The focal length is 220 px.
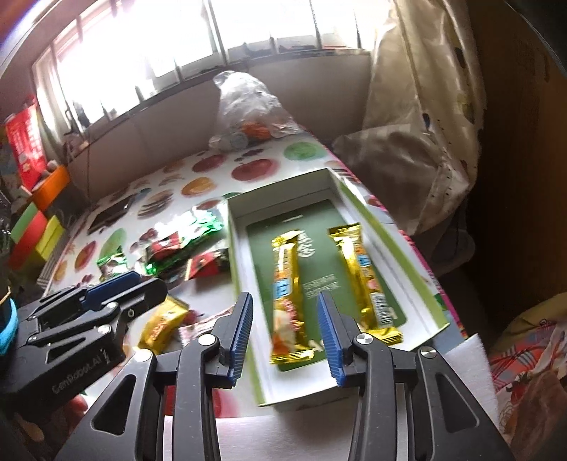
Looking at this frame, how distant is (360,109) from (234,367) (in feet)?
2.43

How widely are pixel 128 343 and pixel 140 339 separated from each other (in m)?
0.05

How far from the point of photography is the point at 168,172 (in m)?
0.52

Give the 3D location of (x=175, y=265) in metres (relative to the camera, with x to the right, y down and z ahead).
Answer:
(-0.145, 0.033, 0.267)

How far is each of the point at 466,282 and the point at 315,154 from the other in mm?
708

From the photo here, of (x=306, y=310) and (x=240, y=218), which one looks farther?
(x=240, y=218)

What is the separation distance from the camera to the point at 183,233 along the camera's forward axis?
0.28m

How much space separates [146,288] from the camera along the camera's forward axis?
0.12m

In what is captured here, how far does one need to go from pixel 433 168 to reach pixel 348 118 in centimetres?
31.2

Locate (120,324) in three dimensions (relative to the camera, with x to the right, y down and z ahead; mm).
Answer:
(-89, 46, 89)

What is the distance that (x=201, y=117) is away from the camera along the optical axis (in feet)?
1.72

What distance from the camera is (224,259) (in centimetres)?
23.7

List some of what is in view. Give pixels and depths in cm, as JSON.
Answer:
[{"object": "green box", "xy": [358, 209], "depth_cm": 23.4}]

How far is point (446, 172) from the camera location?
0.42m

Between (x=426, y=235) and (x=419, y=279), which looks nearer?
(x=419, y=279)

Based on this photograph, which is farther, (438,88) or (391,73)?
(391,73)

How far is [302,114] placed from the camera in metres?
0.57

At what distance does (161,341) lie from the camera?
0.596 ft
